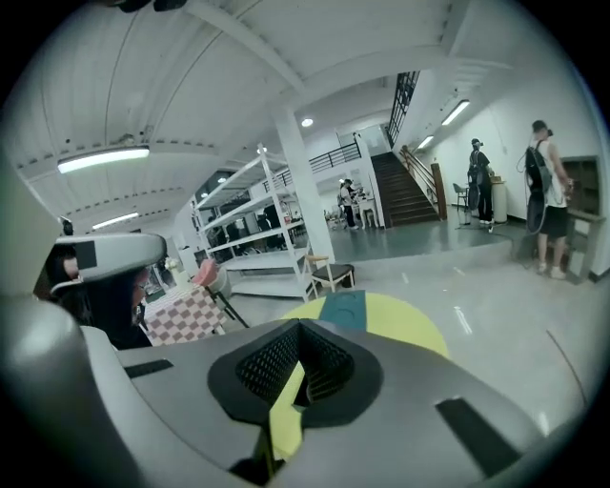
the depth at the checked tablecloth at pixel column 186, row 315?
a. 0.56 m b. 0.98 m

b

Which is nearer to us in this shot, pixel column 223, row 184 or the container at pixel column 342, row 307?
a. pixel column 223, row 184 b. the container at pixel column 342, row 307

b

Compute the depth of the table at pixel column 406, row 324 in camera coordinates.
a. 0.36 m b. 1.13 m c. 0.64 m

a

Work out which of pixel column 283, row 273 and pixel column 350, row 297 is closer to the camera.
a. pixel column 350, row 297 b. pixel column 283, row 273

a

